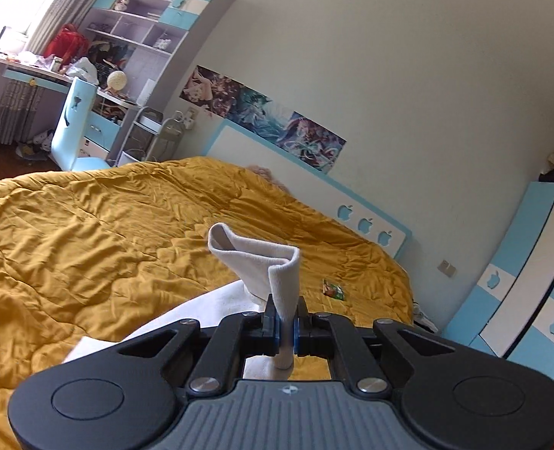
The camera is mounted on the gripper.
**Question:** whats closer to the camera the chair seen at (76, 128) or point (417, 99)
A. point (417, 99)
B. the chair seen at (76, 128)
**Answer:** B

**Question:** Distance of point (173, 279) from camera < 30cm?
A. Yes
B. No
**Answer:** B

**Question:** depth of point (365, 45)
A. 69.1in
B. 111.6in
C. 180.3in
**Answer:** A

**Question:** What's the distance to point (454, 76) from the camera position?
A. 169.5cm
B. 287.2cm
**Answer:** A

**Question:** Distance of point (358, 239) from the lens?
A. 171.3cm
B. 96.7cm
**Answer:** A

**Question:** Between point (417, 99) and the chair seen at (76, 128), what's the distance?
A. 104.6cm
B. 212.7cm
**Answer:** B

